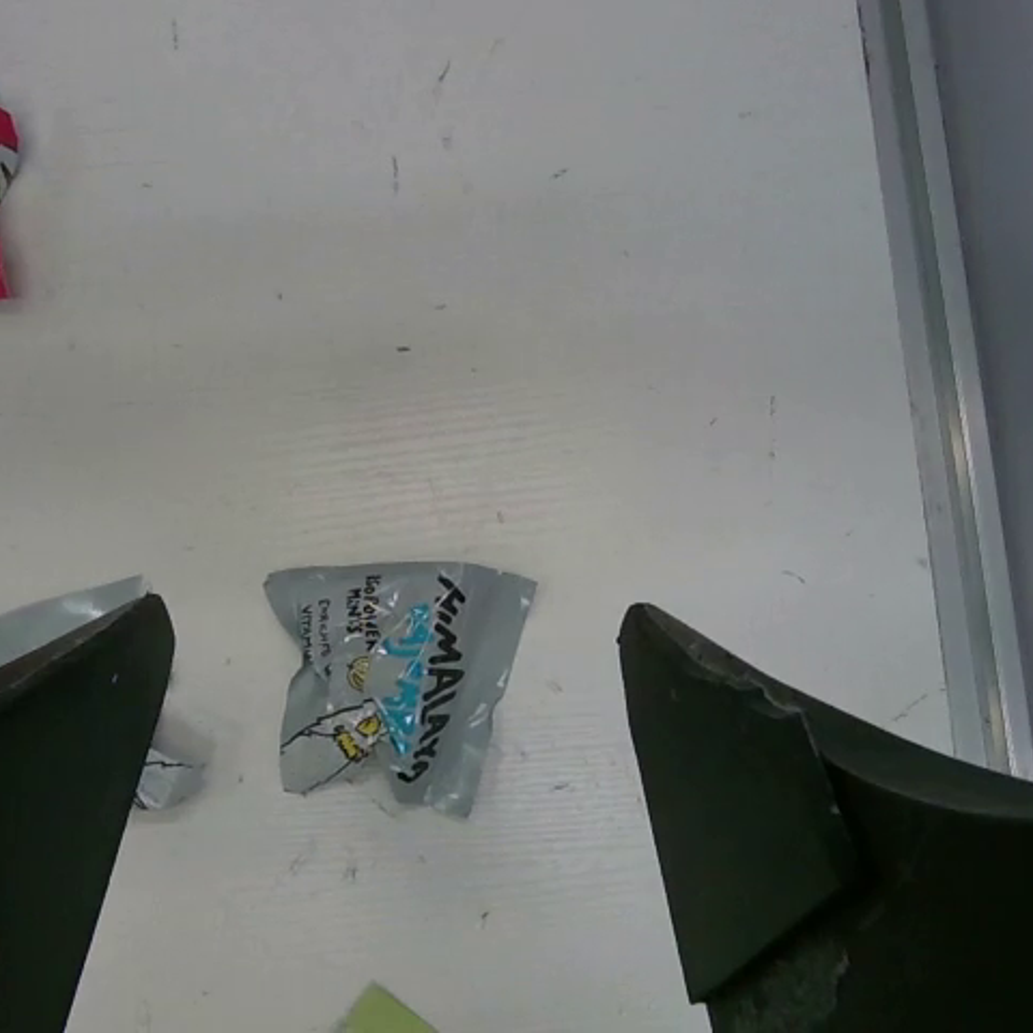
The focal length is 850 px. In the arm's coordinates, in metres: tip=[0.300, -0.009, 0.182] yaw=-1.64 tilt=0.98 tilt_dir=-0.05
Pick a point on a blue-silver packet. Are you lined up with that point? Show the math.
Blue-silver packet: at (397, 685)
Where the gripper would land if lowered straight down: (419, 617)
Offset right in the picture ≈ -0.007 m
Offset up in the picture ≈ -0.025 m
Picture right, in the arm's axes = (cos(yaw), sin(yaw)) = (cos(-1.64), sin(-1.64)) = (-0.069, -0.998)
Picture up, in the arm's axes = (-sin(yaw), cos(yaw)) = (0.998, -0.069)
Move = offset right · picture right + offset up · picture up = -0.007 · (-0.069, -0.998) + (-0.025) · (0.998, -0.069) = (-0.024, 0.009) m
Goal = tip + move = (0.300, -0.009) + (-0.024, 0.009) = (0.276, 0.000) m
Length of the move = √((-0.024)² + 0.009²) = 0.026 m
Lined up (within 0.02 m)? 0.026 ≥ 0.02, so no
